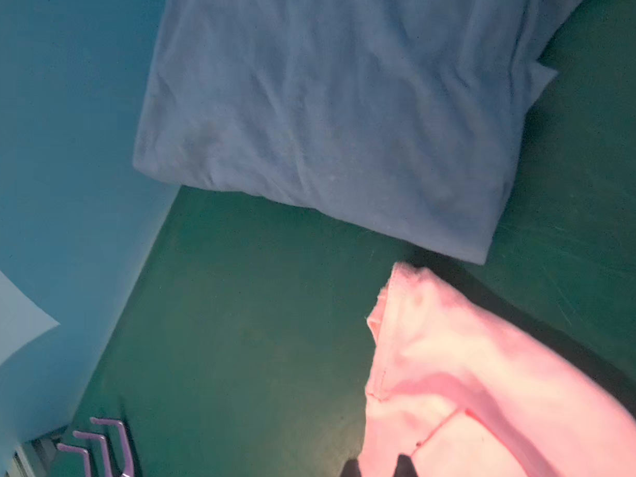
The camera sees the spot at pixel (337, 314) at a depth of 24.0 cm.
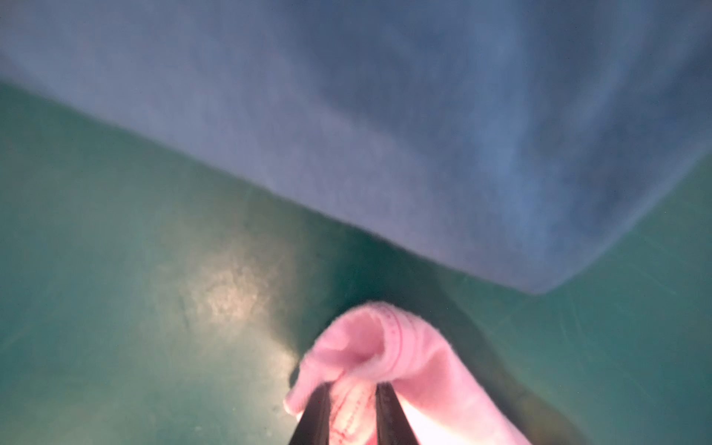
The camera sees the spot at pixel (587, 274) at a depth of 8.8 cm.
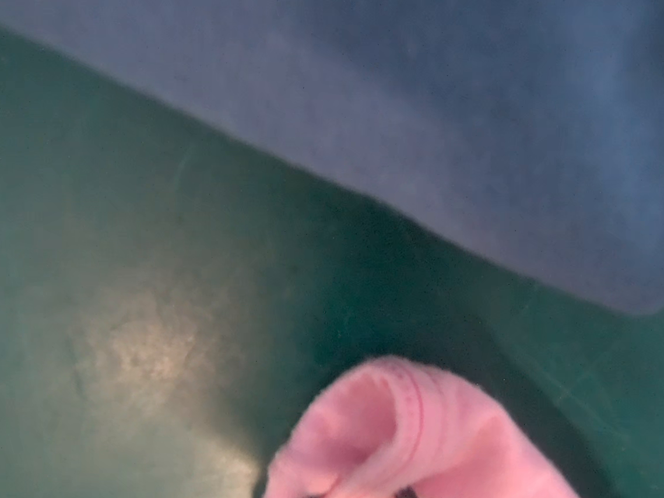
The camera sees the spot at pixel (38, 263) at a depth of 8.4 cm.
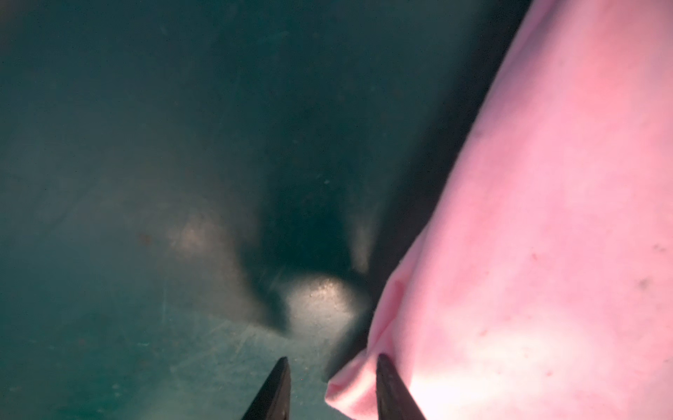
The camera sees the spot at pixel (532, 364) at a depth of 10.0 cm.
